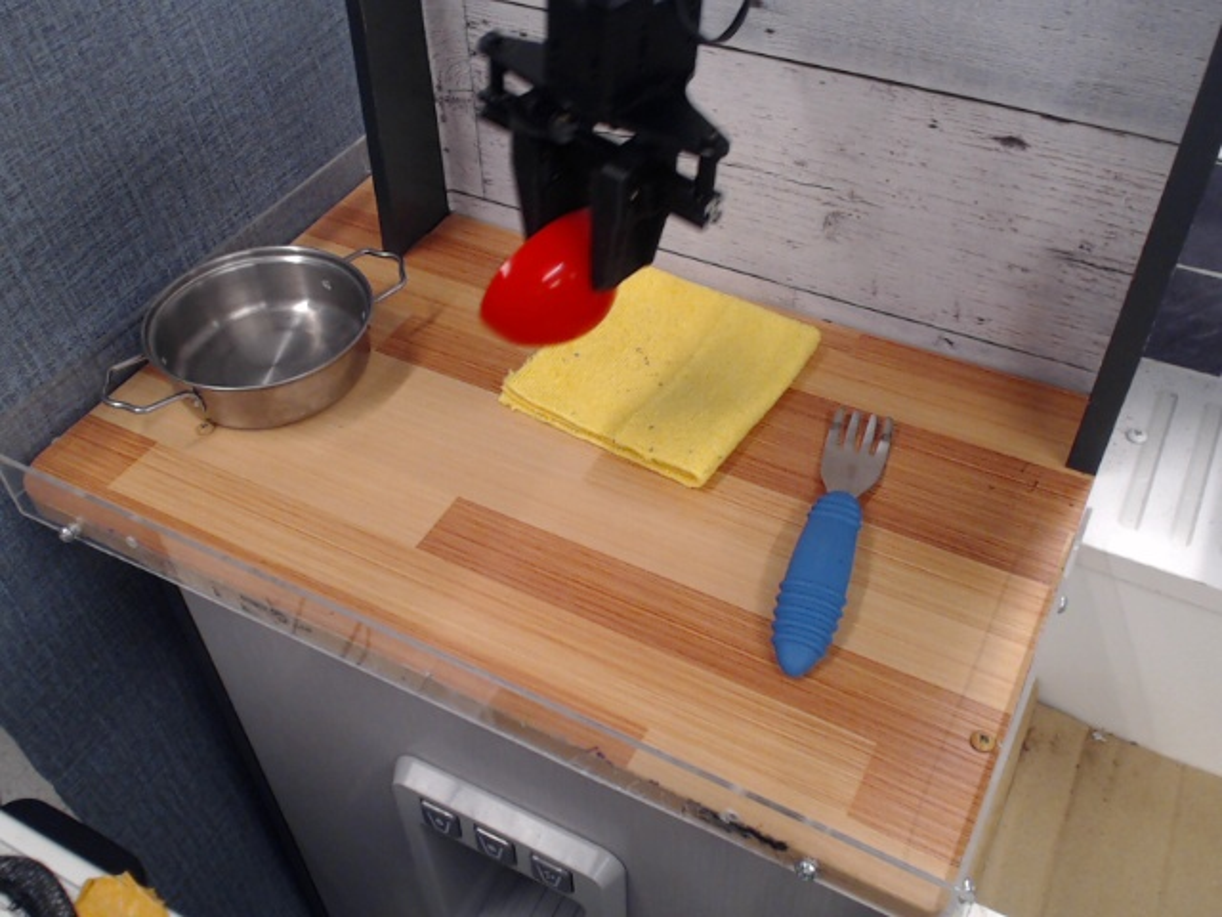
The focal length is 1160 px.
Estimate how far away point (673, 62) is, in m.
0.38
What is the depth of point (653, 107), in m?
0.37
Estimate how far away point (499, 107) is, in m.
0.41
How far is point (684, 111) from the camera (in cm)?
36.9
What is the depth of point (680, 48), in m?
0.38
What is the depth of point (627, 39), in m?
0.35
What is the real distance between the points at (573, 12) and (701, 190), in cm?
6.6
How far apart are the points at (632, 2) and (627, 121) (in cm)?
3.5
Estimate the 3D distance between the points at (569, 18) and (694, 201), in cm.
6.7
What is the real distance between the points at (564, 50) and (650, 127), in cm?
3.6
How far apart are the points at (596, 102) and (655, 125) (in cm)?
2.0
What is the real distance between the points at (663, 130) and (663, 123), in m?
0.005
